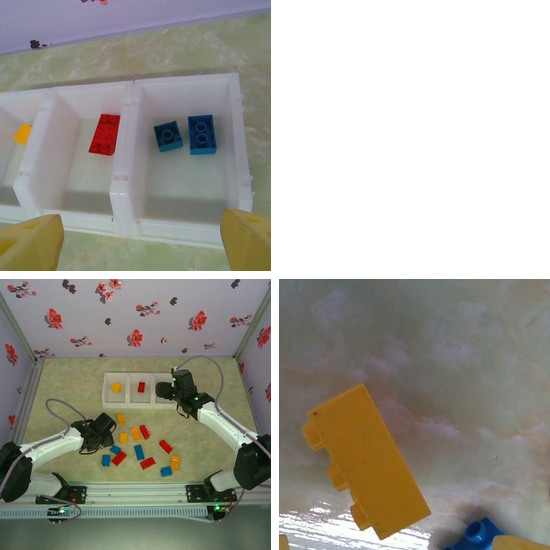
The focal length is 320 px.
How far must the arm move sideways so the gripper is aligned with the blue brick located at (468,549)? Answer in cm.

right 3.3

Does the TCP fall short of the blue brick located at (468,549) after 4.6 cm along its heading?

Nope

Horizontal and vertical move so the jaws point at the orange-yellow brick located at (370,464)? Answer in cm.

left 0.6 / up 1.4

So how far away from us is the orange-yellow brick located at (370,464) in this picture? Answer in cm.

10.2

